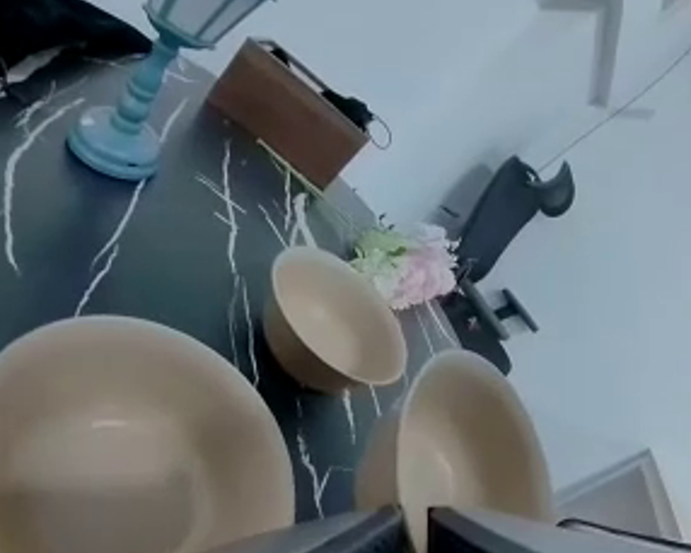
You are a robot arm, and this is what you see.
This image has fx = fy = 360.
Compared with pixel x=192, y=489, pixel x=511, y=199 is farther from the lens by 117.5 centimetres.
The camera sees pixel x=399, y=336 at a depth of 27.9 centimetres.
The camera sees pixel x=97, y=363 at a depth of 12.8 centimetres.
